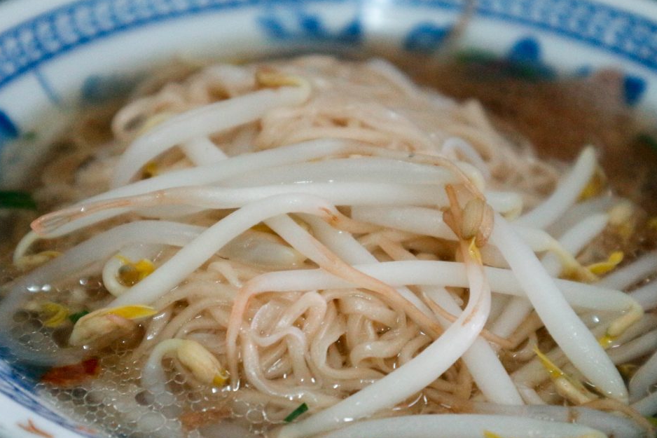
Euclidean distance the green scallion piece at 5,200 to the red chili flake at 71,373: 5 centimetres
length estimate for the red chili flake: 1 centimetre
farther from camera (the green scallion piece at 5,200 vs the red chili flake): The green scallion piece
